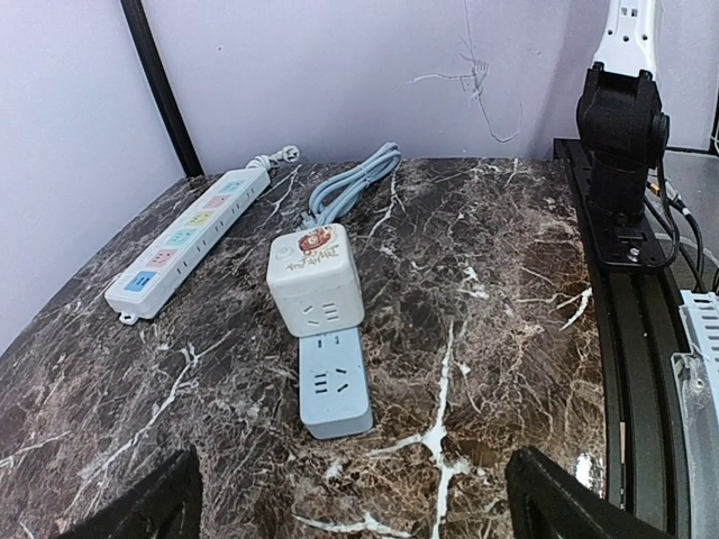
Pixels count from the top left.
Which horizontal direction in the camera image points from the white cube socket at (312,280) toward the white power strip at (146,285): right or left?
left
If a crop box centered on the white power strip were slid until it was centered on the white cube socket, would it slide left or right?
right
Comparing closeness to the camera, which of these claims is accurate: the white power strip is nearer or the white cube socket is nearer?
the white cube socket is nearer
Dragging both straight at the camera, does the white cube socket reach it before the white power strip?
yes
